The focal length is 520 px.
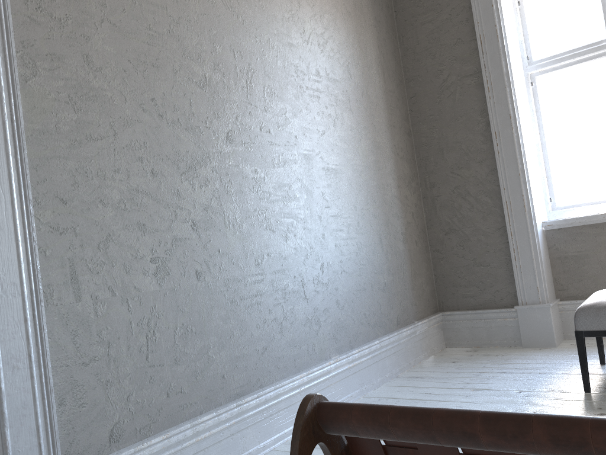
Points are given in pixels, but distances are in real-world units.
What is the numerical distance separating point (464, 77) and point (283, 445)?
301cm

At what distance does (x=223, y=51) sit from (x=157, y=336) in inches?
57.0

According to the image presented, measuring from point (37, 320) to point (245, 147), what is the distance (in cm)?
132

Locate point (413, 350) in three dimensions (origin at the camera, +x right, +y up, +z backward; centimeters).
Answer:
(64, -90, -382)

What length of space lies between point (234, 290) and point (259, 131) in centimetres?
87

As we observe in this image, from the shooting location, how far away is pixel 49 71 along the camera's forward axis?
1.90 meters

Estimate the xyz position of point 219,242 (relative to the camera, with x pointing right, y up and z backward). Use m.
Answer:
(-0.49, -0.07, -2.45)

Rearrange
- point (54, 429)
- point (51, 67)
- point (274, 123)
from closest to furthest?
point (54, 429)
point (51, 67)
point (274, 123)

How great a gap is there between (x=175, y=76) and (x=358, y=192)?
1.54m

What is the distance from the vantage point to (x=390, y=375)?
11.5 feet

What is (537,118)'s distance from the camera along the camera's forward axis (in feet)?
13.7

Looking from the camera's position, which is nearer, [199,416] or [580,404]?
[199,416]

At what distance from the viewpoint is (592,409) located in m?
2.46

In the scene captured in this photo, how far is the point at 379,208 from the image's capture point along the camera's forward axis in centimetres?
374

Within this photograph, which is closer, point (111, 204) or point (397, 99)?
point (111, 204)

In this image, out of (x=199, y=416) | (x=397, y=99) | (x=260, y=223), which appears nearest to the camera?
(x=199, y=416)

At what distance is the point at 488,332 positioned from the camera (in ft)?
13.3

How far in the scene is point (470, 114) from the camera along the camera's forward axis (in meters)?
4.08

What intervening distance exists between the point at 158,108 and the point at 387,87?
230cm

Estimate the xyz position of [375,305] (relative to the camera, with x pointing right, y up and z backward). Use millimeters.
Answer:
(334, -521, -3507)

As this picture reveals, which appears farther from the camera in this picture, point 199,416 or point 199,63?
point 199,63

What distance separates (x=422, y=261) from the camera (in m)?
4.19

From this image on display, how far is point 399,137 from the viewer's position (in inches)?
164
